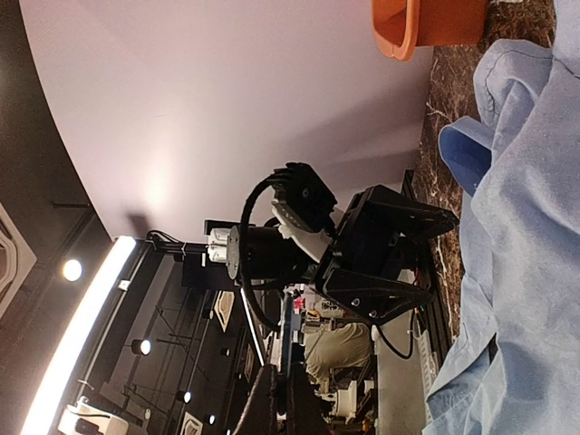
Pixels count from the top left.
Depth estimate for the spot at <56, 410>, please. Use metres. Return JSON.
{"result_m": 0.477}
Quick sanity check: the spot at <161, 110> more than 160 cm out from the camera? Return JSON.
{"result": false}
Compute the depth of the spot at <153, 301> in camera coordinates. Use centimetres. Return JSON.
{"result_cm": 425.1}
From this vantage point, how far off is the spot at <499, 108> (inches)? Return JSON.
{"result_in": 7.5}
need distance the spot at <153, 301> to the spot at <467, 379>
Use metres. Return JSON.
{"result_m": 4.623}
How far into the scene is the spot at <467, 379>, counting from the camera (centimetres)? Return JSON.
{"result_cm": 27.6}
